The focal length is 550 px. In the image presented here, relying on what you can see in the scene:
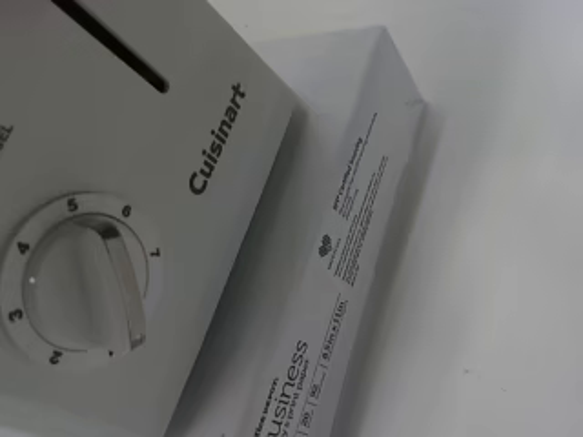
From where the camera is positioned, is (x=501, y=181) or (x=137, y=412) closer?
(x=137, y=412)

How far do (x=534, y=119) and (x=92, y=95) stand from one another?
178 mm

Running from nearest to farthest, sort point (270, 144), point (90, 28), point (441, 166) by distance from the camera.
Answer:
point (90, 28) → point (270, 144) → point (441, 166)

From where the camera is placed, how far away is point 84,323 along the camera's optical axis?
6.11 inches

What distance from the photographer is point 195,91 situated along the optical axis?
0.609 ft

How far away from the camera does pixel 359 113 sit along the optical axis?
222mm

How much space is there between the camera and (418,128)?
0.857 ft

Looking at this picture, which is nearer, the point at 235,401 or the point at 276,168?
the point at 235,401

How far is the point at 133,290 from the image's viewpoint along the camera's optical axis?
151 mm

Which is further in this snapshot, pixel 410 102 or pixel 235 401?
pixel 410 102

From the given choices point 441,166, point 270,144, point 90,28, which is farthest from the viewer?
point 441,166

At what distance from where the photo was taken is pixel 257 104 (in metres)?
0.209

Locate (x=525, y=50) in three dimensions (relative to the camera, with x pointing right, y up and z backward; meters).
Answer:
(0.105, 0.077, -0.254)

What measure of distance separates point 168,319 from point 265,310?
0.114ft

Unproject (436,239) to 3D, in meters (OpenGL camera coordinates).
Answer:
(0.060, -0.009, -0.235)

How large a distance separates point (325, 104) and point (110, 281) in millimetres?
120

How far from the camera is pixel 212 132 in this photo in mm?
192

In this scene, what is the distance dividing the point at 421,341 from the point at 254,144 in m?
0.101

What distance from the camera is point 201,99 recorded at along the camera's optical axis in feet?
0.615

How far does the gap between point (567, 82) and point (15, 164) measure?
0.699ft

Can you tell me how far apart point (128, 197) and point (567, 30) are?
0.204 metres

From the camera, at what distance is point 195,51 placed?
0.185m

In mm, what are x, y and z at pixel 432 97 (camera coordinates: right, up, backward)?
(67, 59, -270)
